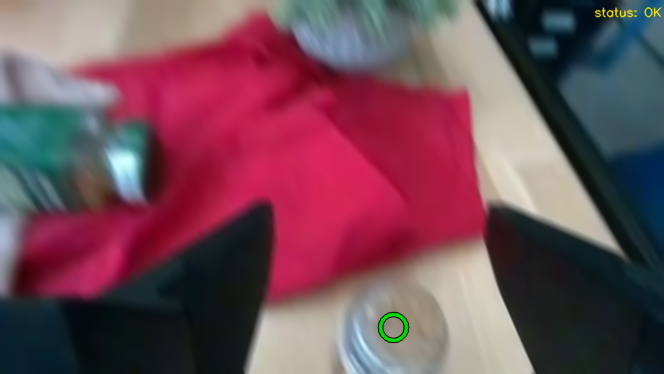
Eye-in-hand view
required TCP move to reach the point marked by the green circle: right: 11 millimeters; down: 54 millimeters; forward: 20 millimeters
